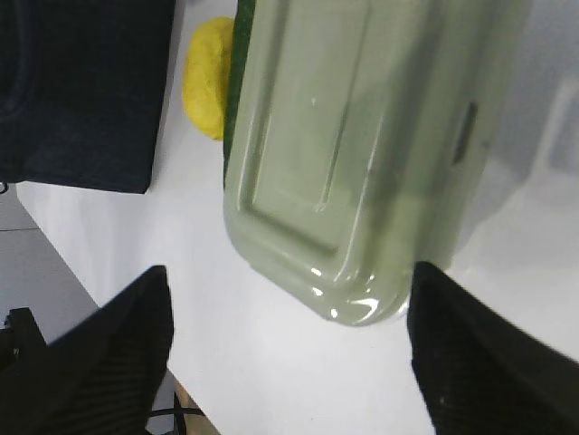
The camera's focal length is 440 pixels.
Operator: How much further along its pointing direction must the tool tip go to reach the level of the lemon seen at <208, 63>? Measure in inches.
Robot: about 6.2in
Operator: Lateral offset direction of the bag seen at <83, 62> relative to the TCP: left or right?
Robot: left
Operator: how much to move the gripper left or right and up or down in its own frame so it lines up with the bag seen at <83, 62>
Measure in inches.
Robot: left 5.4in, up 1.3in
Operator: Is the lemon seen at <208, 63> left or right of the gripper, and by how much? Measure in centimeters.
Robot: left 4.0cm
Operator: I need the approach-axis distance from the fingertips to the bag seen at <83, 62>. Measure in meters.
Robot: about 0.227m
